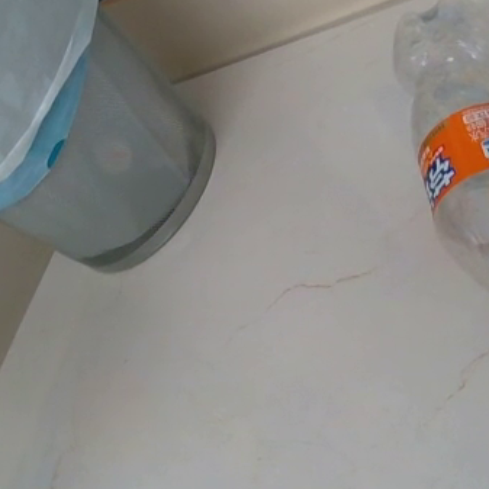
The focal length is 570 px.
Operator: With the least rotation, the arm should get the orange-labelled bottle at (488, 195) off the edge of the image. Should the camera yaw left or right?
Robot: left
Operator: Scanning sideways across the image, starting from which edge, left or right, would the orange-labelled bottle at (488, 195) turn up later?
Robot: left
